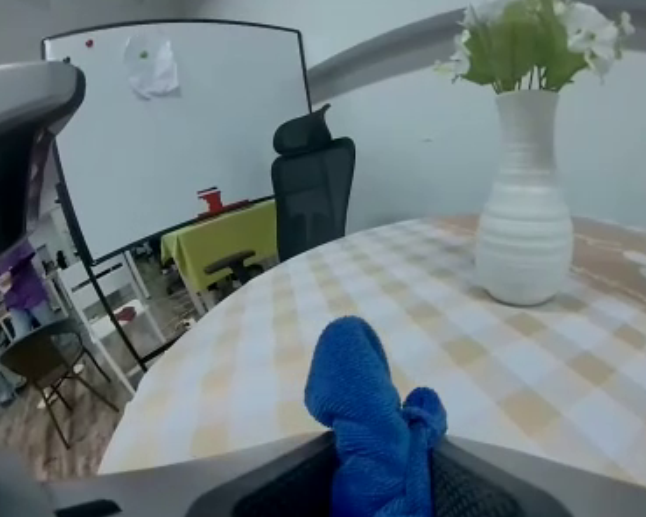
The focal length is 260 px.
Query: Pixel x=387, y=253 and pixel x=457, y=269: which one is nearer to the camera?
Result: pixel x=457, y=269
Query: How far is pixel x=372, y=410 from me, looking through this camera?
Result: roughly 80 millimetres
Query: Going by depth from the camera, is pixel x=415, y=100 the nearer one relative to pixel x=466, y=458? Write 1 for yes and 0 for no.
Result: 0
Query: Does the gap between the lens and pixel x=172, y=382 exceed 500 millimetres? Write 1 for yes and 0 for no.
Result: 0
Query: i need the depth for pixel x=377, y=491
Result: roughly 69 millimetres
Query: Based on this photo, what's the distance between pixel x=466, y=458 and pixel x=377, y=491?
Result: roughly 34 millimetres
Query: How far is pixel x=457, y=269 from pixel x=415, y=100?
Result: roughly 1178 millimetres
